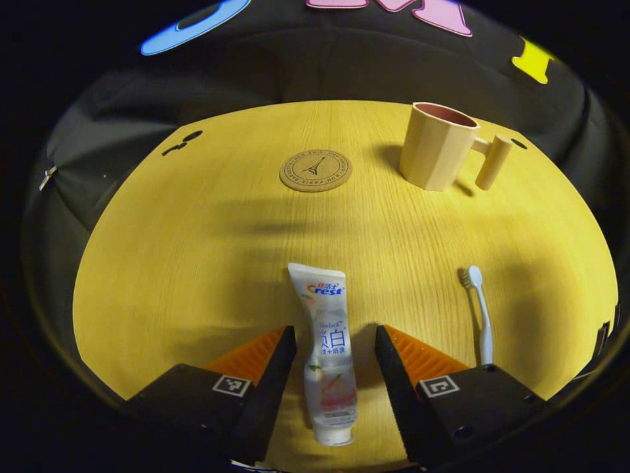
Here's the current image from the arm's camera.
Point (285, 339) sits 4.6 inches from the camera.
Point (281, 333) sits 4.9 inches from the camera.
Point (272, 131) sits 14.0 inches from the camera.
Point (199, 378) sits 2.4 inches from the camera.
